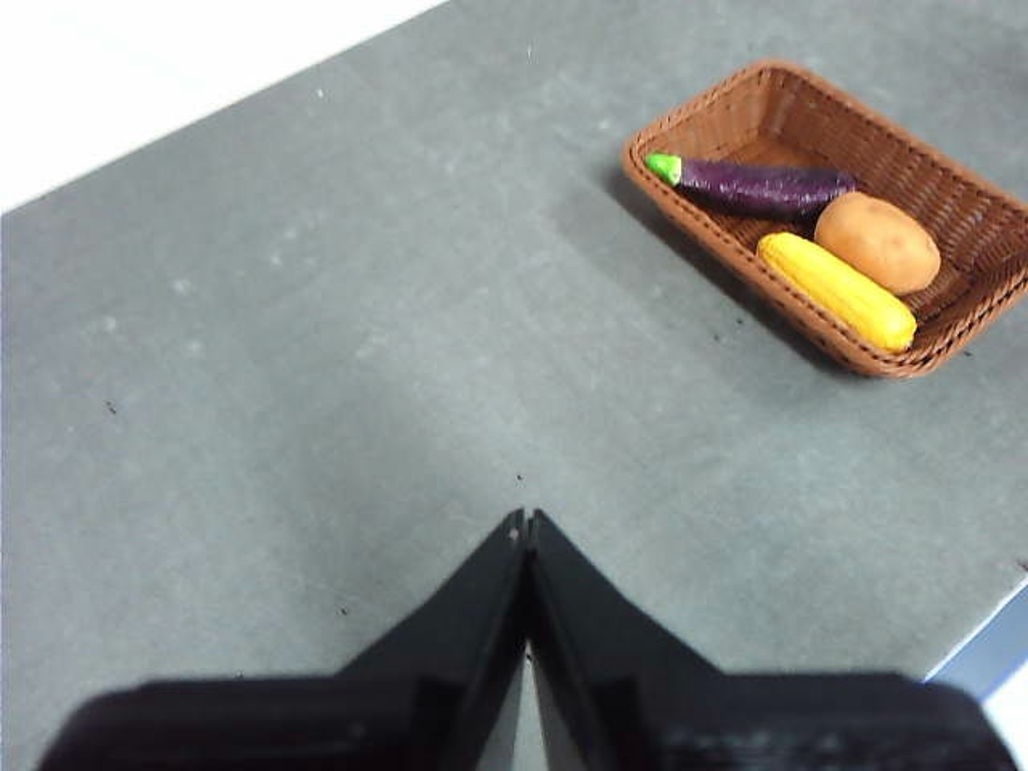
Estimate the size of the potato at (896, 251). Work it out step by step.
Physical size ≈ 9.1 cm
Opposite edges: (828, 205), (933, 277)
Size in the image = √((933 − 828)² + (277 − 205)²) = 127 px
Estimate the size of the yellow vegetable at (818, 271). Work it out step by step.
Physical size ≈ 12.7 cm
Opposite edges: (768, 234), (911, 341)
Size in the image = √((911 − 768)² + (341 − 234)²) = 179 px
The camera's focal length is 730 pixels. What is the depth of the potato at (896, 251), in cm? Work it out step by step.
Depth = focal length × physical size ÷ size in the image = 730 × 9.1 ÷ 127 = 52.3 cm
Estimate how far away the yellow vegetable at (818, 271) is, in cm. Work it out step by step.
Depth = focal length × physical size ÷ size in the image = 730 × 12.7 ÷ 179 = 51.8 cm
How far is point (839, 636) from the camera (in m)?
0.448
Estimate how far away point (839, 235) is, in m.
0.544
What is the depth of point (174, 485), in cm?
53.7
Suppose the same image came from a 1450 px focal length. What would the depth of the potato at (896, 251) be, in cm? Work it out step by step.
Depth = focal length × physical size ÷ size in the image = 1450 × 9.1 ÷ 127 = 103.9 cm
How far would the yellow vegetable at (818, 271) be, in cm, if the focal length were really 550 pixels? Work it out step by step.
Depth = focal length × physical size ÷ size in the image = 550 × 12.7 ÷ 179 = 39.0 cm
